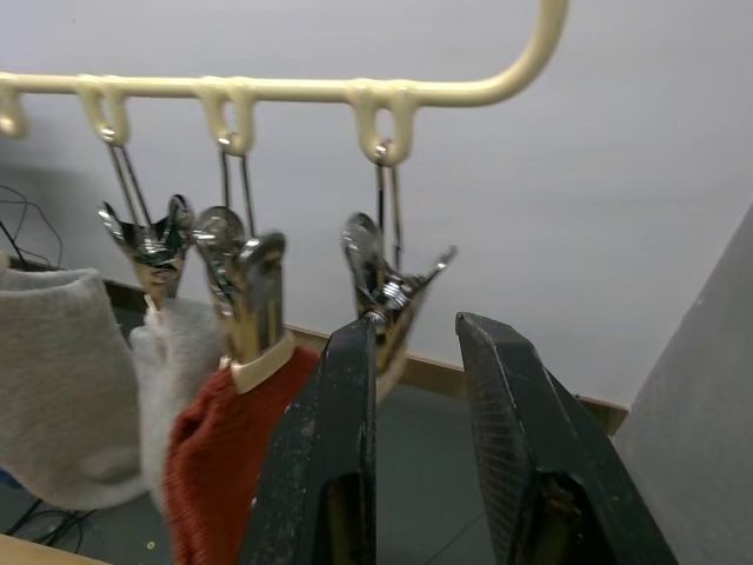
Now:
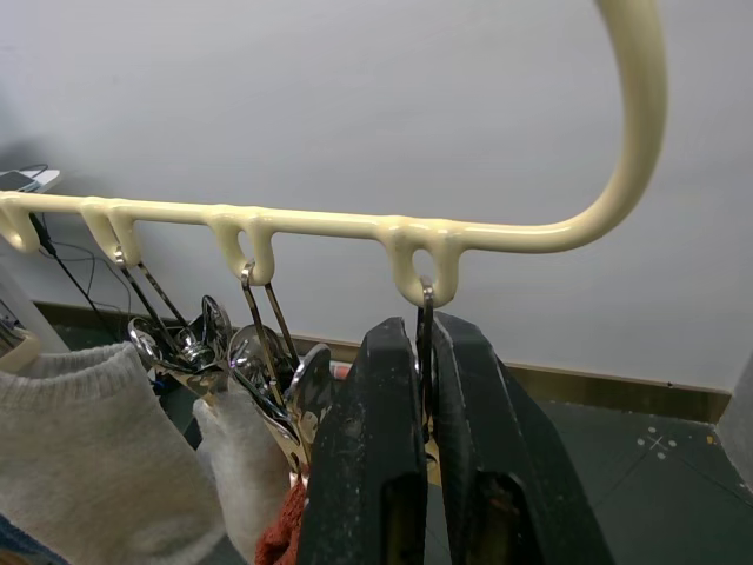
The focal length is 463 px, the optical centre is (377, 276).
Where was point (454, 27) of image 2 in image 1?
[428, 33]
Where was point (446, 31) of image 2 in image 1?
[420, 35]
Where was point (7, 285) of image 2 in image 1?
out of view
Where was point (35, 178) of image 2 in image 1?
out of view
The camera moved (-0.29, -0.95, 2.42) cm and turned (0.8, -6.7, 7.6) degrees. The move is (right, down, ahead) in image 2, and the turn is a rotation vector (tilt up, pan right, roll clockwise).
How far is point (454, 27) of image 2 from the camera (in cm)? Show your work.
In image 1: (428, 33)
Lens distortion: small
Corrected for the turn = (428, 33) rotated by (-0.8, 6.7, -7.6) degrees = (450, 29)
Disparity in x = 450 - 454 = -4 px, too small to triangulate
Depth by eye: about 69.5 cm
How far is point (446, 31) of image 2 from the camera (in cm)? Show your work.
In image 1: (420, 35)
Lens distortion: small
Corrected for the turn = (420, 35) rotated by (-0.8, 6.7, -7.6) degrees = (442, 33)
Disparity in x = 442 - 446 = -4 px, too small to triangulate
Depth by eye: about 70.0 cm
